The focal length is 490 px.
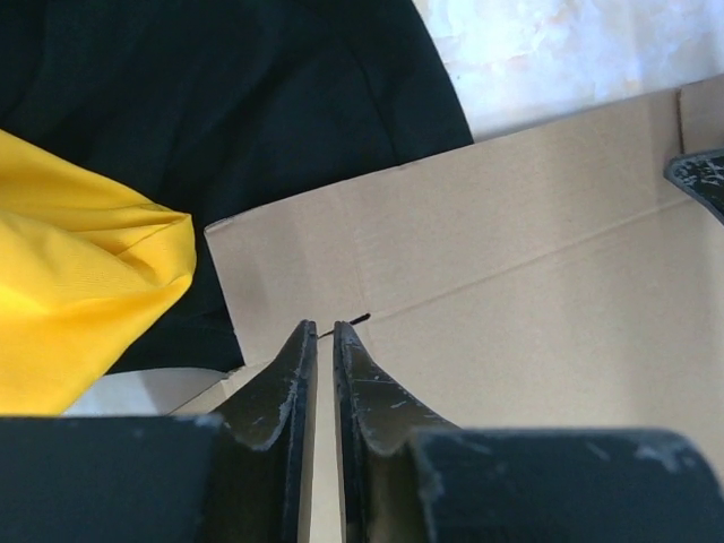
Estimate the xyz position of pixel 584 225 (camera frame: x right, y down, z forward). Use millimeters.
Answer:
(112, -23, 257)

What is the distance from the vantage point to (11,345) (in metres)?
0.137

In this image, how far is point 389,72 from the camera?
19.8 centimetres

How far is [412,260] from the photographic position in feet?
0.718

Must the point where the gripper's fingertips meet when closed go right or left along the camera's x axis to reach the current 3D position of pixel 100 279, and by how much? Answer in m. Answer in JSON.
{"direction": "left", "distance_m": 0.063}

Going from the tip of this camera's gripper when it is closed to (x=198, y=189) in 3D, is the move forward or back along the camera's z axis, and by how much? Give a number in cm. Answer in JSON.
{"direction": "forward", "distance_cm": 2.4}

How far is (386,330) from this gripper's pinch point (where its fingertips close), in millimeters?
76

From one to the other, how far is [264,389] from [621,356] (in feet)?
0.809

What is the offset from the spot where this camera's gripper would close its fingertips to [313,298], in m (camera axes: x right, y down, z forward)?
(-0.009, -0.008, 0.053)

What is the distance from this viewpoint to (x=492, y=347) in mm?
246

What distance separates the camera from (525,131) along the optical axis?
236mm

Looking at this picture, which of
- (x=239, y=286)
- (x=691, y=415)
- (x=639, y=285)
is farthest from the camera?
(x=691, y=415)

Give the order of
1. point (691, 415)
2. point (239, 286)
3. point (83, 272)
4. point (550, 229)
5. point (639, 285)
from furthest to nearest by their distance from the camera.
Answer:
point (691, 415), point (639, 285), point (550, 229), point (239, 286), point (83, 272)

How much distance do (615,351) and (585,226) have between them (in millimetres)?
73

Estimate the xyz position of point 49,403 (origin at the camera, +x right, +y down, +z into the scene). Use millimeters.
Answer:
(-96, 41, 142)

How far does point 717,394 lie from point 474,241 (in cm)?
20.1

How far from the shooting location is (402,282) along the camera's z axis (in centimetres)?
21.9

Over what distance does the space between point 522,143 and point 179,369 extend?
0.607 feet

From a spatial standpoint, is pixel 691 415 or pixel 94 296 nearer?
pixel 94 296

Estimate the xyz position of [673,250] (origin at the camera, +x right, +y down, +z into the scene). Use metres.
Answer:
(0.171, -0.012, 0.281)

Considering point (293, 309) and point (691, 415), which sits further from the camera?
point (691, 415)

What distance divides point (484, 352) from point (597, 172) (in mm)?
108

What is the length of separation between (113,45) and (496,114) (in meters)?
0.163

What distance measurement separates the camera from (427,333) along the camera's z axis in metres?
0.231

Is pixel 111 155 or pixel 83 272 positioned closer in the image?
pixel 83 272

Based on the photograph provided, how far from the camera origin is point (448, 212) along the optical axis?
8.78 inches

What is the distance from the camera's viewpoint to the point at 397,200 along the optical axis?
0.211 meters
